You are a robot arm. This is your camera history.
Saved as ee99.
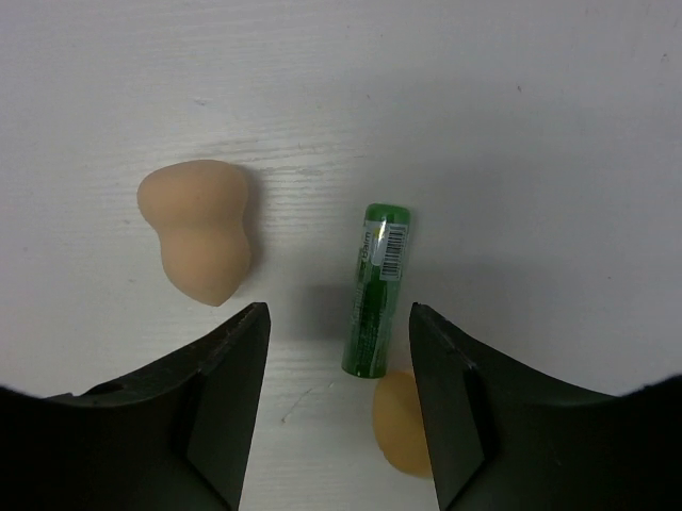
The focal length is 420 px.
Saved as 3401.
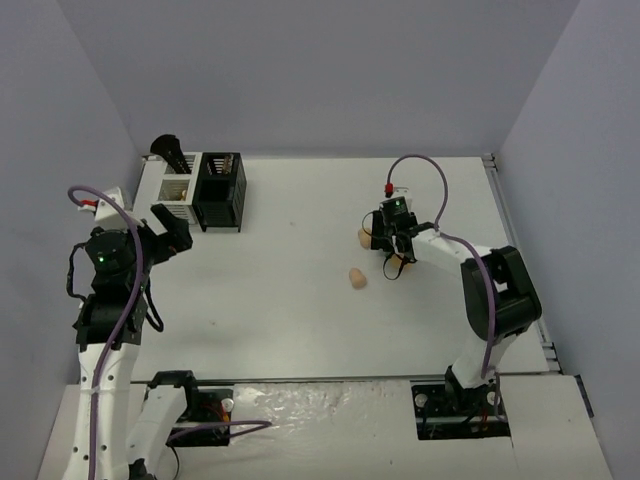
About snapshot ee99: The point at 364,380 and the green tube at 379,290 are 4.7 centimetres apart.
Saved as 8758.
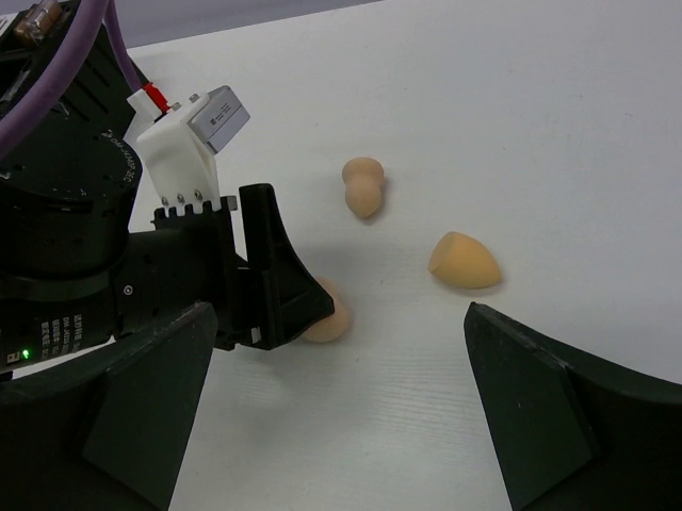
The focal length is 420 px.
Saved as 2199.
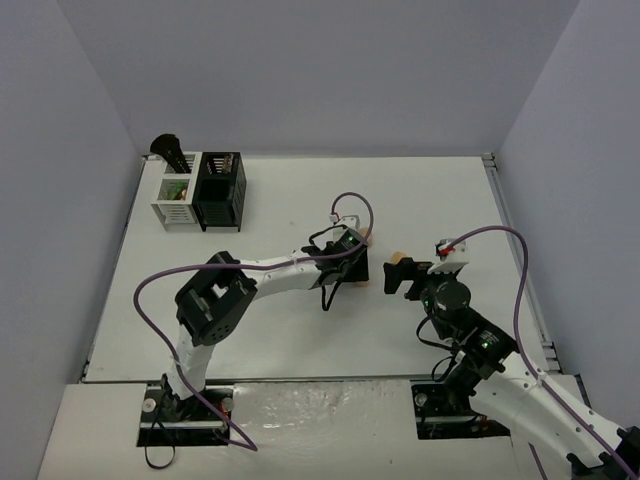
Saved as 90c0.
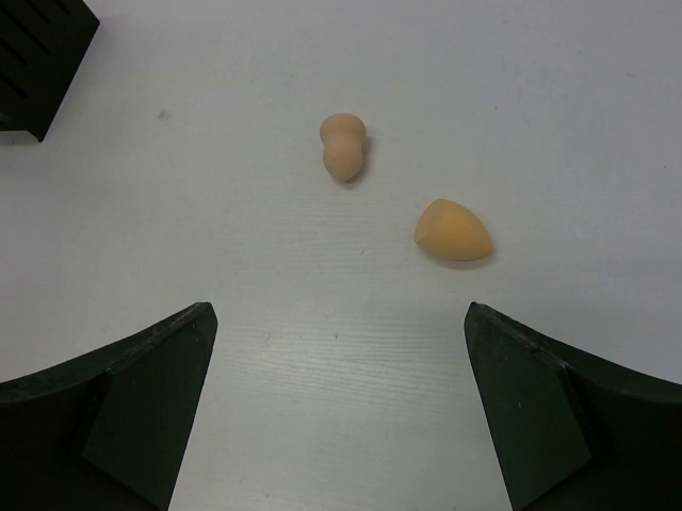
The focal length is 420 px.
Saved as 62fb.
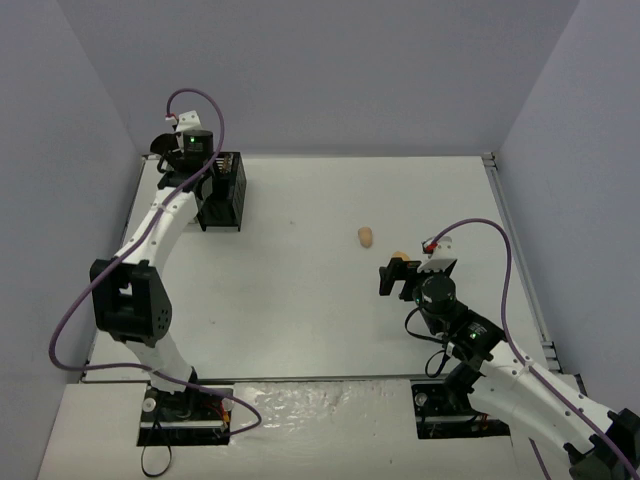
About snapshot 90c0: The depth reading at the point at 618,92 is 33.4 centimetres.
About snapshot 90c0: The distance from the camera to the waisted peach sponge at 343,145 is 33.5 centimetres.
